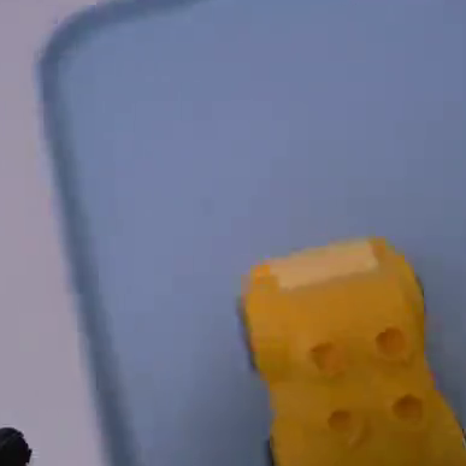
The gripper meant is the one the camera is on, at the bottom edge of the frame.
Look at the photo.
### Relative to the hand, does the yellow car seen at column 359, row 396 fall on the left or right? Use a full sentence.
With the gripper as reference, the yellow car seen at column 359, row 396 sits to the right.

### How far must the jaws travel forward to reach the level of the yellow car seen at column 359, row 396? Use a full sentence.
In the gripper's forward direction, the gap from the tips to the yellow car seen at column 359, row 396 measures 0.029 m.

